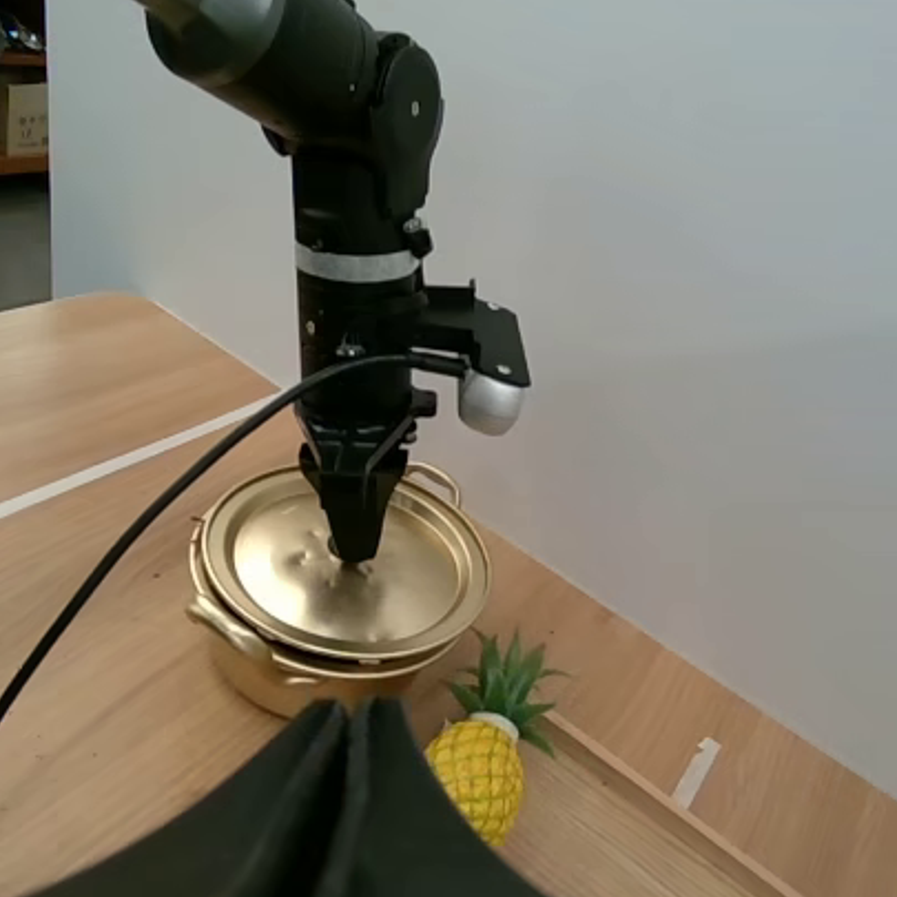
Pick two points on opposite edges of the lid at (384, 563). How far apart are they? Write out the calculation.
Real size ≈ 16.9 cm
Edge pixels: (204, 563), (488, 563)
Apparent size = 488 - 204 = 284 px
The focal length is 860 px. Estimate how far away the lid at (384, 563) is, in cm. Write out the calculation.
Depth = focal length · real size / apparent size = 860 · 16.9 / 284 = 51.2 cm
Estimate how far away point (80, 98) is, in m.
0.770
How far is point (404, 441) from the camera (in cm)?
45.1
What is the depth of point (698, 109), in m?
0.495
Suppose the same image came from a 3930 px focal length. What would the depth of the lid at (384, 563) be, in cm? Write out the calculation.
Depth = focal length · real size / apparent size = 3930 · 16.9 / 284 = 233.9 cm
